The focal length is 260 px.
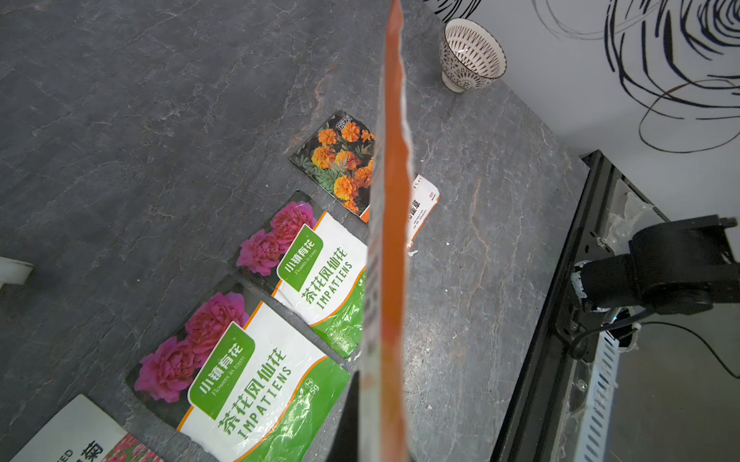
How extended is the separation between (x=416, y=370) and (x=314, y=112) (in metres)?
0.32

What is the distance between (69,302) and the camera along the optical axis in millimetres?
203

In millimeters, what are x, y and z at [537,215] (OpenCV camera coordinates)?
(271, -28, 413)

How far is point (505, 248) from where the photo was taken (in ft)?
1.21

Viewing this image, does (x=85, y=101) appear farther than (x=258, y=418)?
Yes

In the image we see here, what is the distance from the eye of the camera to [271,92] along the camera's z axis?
0.33 meters

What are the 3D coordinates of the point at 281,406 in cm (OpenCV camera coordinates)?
(-7.4, 14.0, 22.2)

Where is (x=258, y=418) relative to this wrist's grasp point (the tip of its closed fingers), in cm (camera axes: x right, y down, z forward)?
(-9.0, 9.3, 11.9)

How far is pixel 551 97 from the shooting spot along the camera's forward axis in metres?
0.52

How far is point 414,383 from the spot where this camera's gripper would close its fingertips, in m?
0.21

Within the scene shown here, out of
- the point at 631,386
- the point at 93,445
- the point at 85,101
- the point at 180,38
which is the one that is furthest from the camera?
the point at 631,386

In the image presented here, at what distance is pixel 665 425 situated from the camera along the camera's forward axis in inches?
14.20

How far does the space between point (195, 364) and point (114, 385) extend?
5.5cm

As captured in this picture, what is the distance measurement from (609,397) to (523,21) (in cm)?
58.7

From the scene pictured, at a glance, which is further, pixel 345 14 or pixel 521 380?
pixel 345 14

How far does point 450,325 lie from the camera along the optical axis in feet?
1.00

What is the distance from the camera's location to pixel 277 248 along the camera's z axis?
0.26 meters

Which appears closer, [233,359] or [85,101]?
[233,359]

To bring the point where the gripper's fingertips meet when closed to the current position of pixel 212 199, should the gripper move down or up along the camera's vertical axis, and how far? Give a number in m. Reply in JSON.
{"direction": "up", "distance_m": 0.083}

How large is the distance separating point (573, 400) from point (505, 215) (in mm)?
236

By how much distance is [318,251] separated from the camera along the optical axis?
276 mm

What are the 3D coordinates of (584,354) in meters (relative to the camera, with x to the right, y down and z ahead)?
(0.288, 0.149, 0.341)

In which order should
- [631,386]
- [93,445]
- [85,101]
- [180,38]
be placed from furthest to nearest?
1. [631,386]
2. [180,38]
3. [85,101]
4. [93,445]

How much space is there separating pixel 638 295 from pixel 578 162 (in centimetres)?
28.4

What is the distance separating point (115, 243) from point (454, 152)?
0.41 m

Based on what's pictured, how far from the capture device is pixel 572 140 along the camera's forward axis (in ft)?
1.79

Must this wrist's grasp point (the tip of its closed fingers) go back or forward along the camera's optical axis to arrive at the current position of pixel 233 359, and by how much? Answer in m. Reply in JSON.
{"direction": "forward", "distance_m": 0.125}
